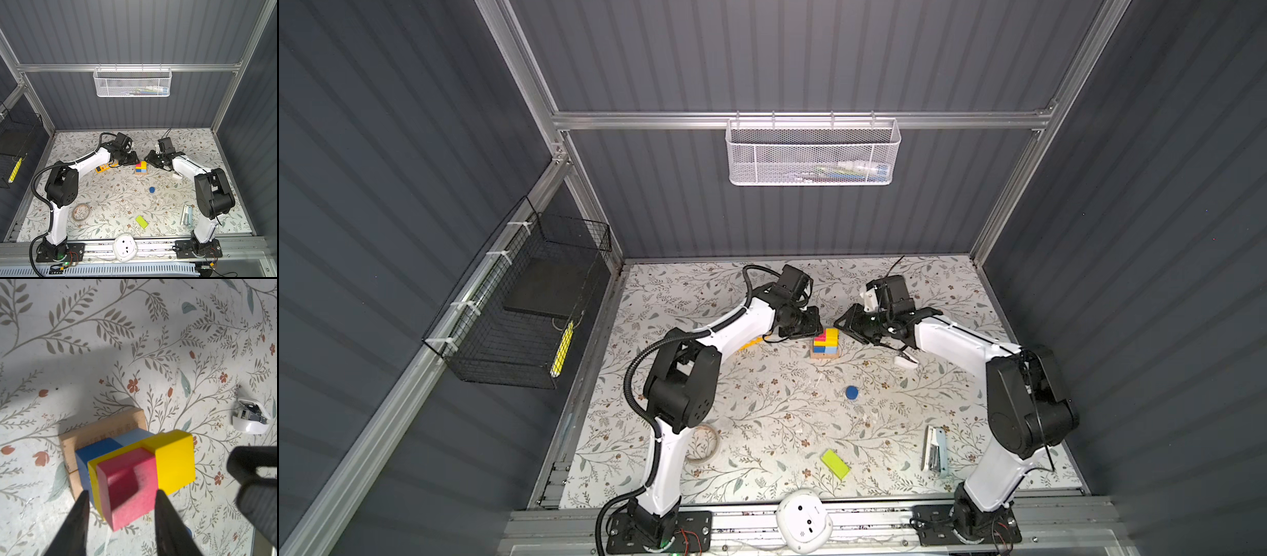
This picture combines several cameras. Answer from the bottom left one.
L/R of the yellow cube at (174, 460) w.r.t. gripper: right
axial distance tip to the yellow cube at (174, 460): 2.4 centimeters
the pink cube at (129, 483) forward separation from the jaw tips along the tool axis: 0.8 centimeters
